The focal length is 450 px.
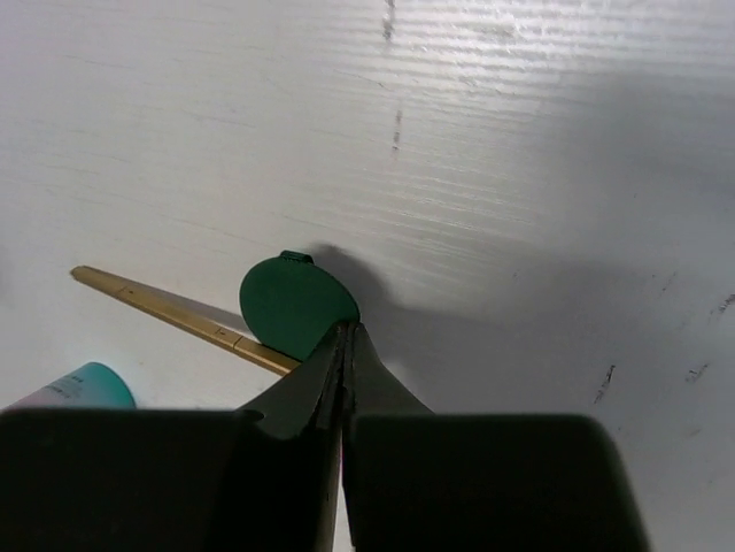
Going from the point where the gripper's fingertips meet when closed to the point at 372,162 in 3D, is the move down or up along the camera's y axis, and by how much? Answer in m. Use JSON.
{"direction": "up", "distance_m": 0.057}

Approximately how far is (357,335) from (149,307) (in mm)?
125

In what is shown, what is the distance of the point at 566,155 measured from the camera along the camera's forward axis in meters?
0.128

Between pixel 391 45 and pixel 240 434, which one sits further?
pixel 391 45

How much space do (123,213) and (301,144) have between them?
0.336 ft

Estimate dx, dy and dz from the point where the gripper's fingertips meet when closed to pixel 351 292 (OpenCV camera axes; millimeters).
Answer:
(0, -13, 23)

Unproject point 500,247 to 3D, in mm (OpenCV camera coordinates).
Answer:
(42, -11, 144)

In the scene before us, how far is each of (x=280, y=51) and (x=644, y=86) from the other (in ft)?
0.363

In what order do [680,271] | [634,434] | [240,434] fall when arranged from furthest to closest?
[634,434] > [680,271] > [240,434]

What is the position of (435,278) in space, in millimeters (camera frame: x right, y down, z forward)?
(24, -1, 157)

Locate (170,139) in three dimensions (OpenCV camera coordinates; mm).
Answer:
(-80, -58, 181)

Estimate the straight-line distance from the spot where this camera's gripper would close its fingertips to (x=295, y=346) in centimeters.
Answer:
2.3

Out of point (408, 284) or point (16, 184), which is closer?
point (408, 284)

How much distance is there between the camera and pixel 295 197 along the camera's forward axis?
0.168m

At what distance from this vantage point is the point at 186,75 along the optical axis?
16.8 cm

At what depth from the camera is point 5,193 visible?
23.6 cm

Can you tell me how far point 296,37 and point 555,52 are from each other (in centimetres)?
8.1

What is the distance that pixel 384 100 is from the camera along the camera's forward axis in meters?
0.143

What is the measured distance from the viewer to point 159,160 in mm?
187

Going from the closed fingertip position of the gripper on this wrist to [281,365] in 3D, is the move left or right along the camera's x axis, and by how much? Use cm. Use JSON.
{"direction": "left", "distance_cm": 2.5}

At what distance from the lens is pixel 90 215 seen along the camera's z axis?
0.216 meters

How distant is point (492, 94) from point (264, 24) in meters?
0.080

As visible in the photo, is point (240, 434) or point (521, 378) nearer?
point (240, 434)

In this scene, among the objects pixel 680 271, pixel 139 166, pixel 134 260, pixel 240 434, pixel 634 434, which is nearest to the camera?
pixel 240 434

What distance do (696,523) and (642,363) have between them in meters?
0.062

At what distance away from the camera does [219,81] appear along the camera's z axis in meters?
0.163

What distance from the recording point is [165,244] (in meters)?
0.202
